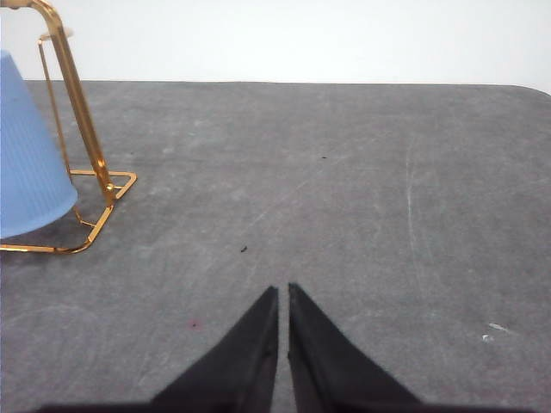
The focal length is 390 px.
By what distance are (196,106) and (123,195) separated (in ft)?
0.821

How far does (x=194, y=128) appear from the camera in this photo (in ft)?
1.697

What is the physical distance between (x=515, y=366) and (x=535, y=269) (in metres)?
0.098

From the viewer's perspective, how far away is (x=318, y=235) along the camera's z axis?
0.329m

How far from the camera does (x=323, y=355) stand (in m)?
0.081

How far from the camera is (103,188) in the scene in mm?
345

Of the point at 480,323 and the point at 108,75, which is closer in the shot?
the point at 480,323

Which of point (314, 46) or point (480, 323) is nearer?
point (480, 323)

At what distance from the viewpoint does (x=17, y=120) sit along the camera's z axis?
250mm

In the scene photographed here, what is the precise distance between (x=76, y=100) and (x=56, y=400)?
0.209 metres

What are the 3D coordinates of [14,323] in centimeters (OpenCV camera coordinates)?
(-17.4, 7.7, 25.2)

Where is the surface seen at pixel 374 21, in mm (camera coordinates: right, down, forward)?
(148, -296, 630)

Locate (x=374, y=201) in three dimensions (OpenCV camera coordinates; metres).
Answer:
(0.088, -0.004, 0.371)

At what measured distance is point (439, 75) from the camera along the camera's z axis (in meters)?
0.671

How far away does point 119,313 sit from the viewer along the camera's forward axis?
25.9 cm

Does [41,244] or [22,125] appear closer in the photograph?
[22,125]

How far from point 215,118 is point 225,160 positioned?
13.1cm

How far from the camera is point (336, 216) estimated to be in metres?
0.352

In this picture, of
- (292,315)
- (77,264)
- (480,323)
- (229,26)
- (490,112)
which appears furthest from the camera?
(229,26)

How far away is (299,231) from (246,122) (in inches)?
9.94

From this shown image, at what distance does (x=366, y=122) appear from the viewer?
1.754ft

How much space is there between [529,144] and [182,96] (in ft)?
1.609

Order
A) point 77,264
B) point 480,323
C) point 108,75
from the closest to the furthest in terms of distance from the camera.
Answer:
point 480,323 < point 77,264 < point 108,75
